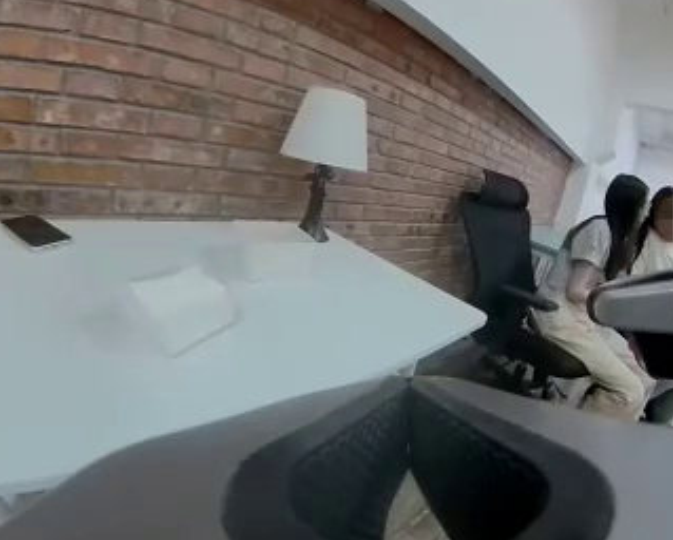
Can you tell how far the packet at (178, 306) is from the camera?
13.1 in, roughly.
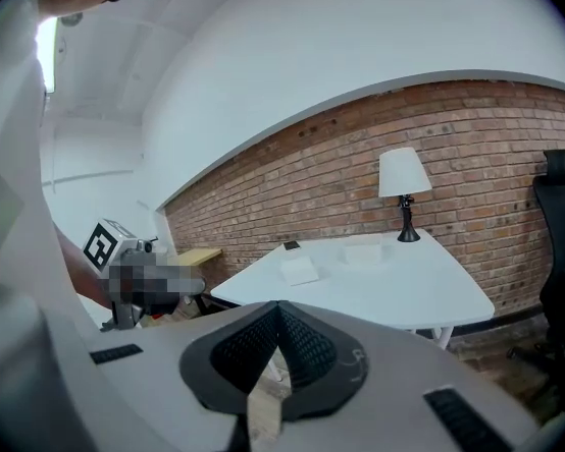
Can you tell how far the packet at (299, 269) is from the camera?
18.0 in, roughly.
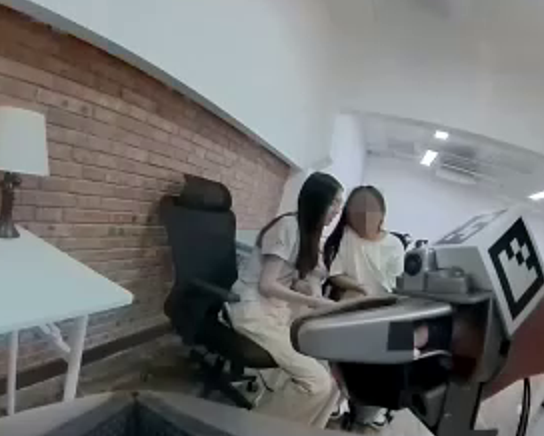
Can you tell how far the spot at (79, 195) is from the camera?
38.6 in, roughly.
